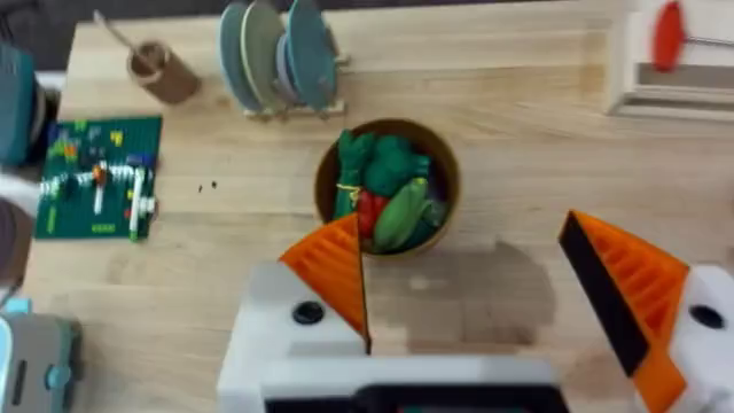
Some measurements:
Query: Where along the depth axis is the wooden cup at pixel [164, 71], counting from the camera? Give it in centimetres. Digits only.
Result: 50.4
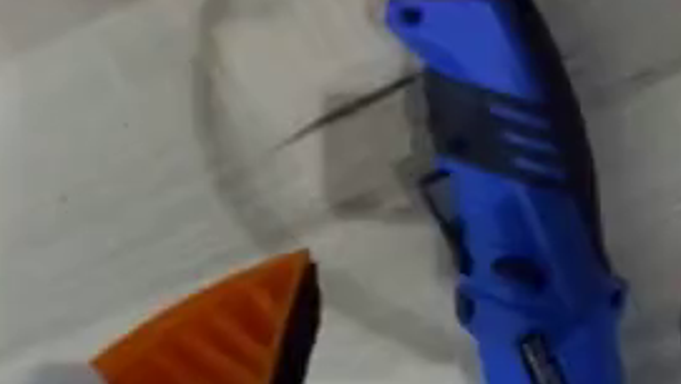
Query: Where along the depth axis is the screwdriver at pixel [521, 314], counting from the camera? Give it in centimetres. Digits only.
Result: 27.8
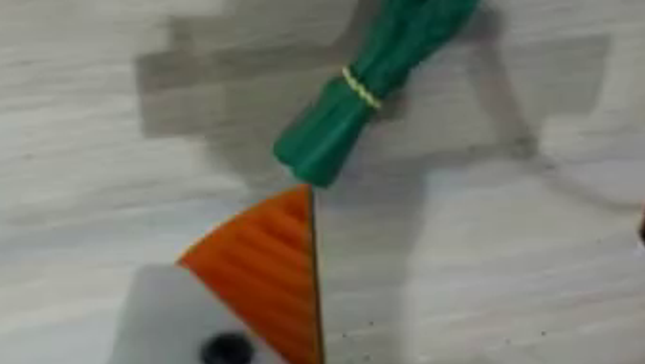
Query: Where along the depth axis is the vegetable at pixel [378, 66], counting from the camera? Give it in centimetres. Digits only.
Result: 24.8
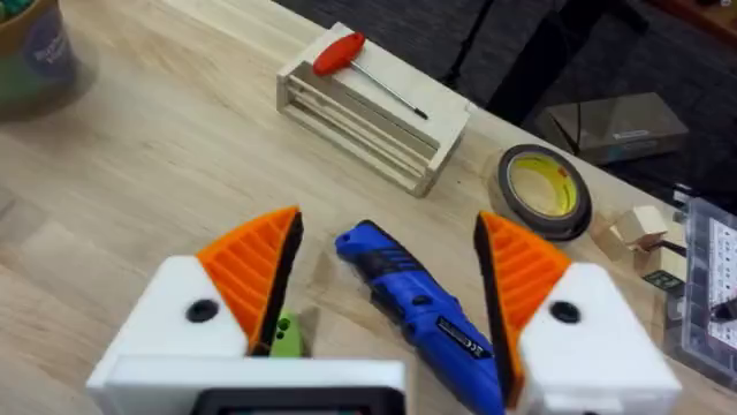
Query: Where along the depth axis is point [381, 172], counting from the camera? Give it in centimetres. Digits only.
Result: 43.9
